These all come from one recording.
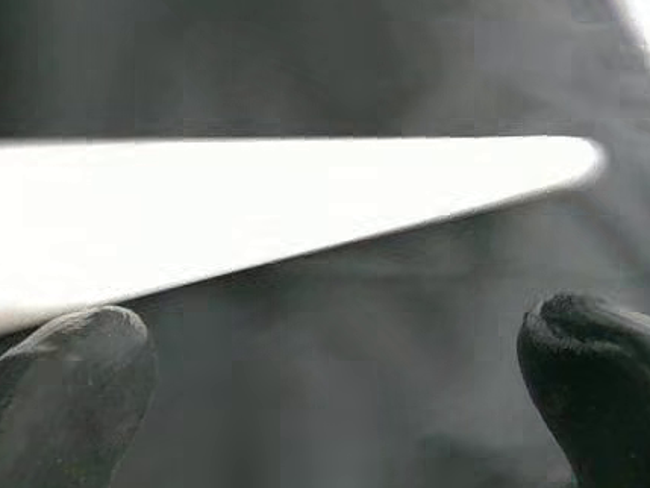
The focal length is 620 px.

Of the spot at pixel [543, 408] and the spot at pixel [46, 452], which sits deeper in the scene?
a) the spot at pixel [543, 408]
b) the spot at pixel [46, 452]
a)
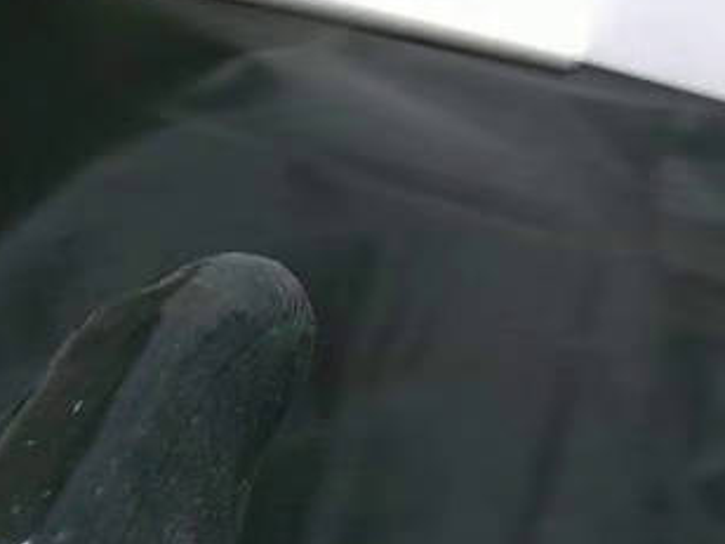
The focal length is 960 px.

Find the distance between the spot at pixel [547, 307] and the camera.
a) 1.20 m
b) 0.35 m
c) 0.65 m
b)
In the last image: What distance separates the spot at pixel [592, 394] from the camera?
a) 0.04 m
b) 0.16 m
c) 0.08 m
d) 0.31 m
d)
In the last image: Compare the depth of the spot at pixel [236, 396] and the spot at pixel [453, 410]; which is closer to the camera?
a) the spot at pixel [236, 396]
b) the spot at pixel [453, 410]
a)
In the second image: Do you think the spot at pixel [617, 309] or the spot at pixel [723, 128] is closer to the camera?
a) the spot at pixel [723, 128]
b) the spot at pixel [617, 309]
b)
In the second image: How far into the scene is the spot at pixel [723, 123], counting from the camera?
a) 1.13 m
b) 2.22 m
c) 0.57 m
c)
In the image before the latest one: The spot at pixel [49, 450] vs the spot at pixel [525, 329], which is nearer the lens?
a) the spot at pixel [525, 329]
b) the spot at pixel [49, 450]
b)
